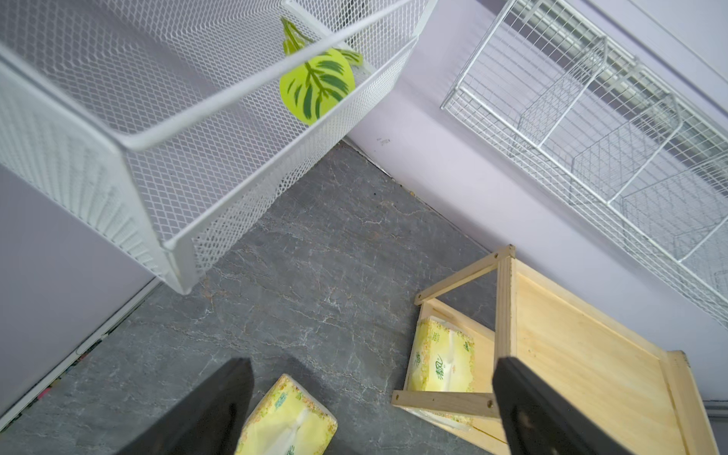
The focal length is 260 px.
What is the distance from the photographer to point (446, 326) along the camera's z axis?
432mm

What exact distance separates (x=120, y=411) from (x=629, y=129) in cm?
76.2

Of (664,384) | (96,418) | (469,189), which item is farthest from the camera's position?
(469,189)

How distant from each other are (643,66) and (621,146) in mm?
128

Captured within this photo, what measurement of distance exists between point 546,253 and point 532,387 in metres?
0.64

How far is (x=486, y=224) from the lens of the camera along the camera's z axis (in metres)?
0.61

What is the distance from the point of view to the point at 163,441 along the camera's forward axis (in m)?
0.06

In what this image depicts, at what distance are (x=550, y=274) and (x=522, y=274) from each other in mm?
394

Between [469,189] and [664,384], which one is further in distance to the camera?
[469,189]

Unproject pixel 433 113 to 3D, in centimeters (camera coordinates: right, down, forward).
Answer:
(13.9, -21.2, 50.8)

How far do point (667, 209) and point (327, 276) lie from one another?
59.7cm

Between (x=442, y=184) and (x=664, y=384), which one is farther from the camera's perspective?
(x=442, y=184)

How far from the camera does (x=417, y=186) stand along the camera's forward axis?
0.63m

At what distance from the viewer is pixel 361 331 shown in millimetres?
439

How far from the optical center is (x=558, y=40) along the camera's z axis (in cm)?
35.4

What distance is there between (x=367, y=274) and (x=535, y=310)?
0.27 metres

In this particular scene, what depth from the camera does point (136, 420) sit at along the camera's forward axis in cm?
30.8

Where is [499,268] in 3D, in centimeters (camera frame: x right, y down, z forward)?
(16.8, 4.8, 31.7)

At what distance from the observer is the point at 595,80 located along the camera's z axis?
0.34 metres

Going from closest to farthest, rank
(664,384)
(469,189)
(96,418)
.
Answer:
(96,418) < (664,384) < (469,189)

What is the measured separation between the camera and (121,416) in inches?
12.04

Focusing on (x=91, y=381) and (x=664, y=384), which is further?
(x=664, y=384)

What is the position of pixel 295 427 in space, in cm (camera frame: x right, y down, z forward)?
(-8.2, 22.6, 31.5)
